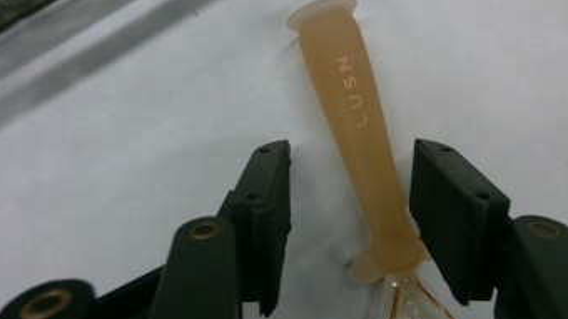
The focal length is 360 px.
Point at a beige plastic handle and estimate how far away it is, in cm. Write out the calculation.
Location: (323, 22)
Endpoints: (318, 0), (395, 273)
Size in the image = √((395 − 318)² + (273 − 0)²) = 284 px
Actual size ≈ 8.0 cm
Distance from the camera = focal length × actual size ÷ size in the image = 360 × 8.0 ÷ 284 = 10.1 cm
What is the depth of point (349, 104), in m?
0.101
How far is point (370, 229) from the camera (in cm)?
10.3
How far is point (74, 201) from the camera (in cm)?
10.7
